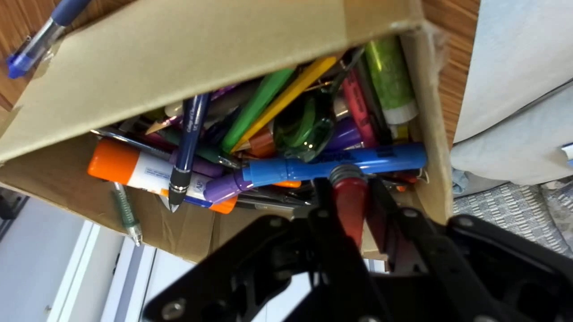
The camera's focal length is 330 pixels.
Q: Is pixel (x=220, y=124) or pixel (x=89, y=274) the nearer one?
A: pixel (x=220, y=124)
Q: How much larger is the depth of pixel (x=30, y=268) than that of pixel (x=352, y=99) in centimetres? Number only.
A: 198.8
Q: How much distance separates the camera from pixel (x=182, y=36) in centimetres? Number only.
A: 14.8
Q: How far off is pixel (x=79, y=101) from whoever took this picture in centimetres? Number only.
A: 15.8
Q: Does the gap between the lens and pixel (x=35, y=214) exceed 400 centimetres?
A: No
